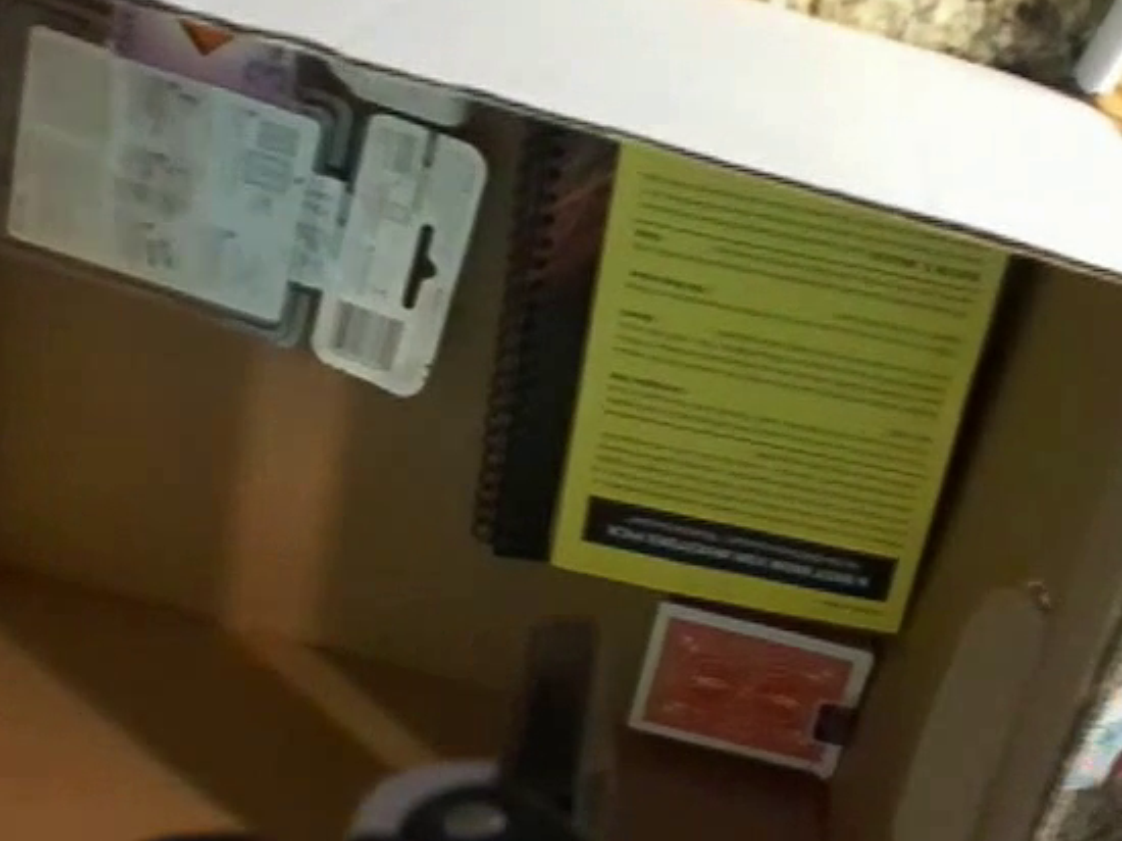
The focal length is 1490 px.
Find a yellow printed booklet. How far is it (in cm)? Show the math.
Location: (776, 390)
Opposite edges: (585, 352), (953, 452)
Size in pixels = √((953 − 585)² + (452 − 352)²) = 381 px
Real size ≈ 14.0 cm
Depth = focal length × real size / size in pixels = 1490 × 14.0 / 381 = 54.8 cm
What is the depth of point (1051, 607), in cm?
39.2
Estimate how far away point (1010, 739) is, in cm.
40.1
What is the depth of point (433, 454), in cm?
60.3
